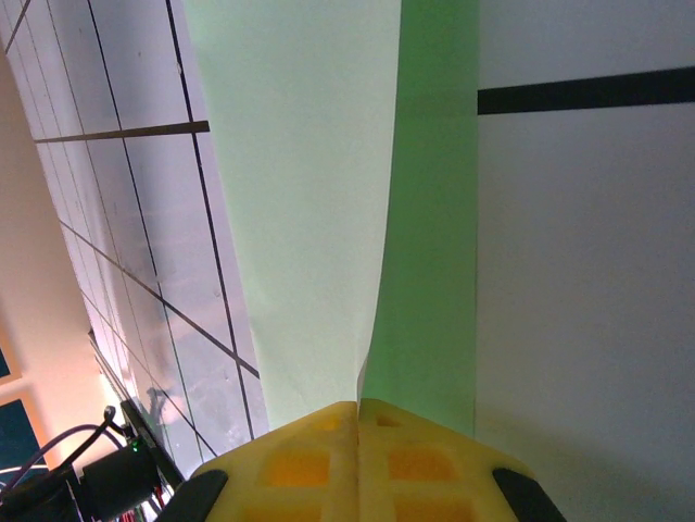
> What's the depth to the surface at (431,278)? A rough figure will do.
4in
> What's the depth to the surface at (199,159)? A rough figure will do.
6in
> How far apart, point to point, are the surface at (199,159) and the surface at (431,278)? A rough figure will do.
4in
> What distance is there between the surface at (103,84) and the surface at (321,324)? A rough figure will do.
8in
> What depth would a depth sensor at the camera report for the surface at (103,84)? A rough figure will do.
9in
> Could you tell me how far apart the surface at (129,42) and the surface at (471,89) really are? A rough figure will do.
7in
